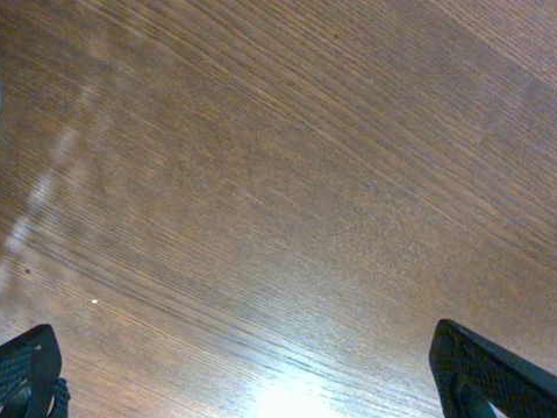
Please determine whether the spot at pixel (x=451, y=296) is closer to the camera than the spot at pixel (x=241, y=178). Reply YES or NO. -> NO
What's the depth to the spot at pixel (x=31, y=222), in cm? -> 24.5
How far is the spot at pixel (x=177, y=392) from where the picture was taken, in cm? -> 29.1
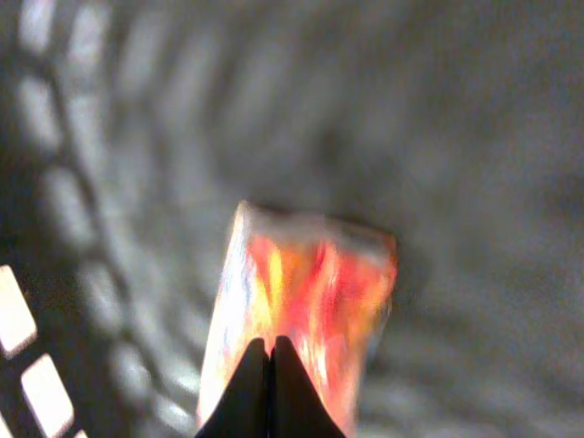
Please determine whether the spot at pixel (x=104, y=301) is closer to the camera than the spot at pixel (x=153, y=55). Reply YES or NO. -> NO
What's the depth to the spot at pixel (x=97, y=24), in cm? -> 11.9
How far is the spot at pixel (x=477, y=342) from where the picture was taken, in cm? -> 14.0
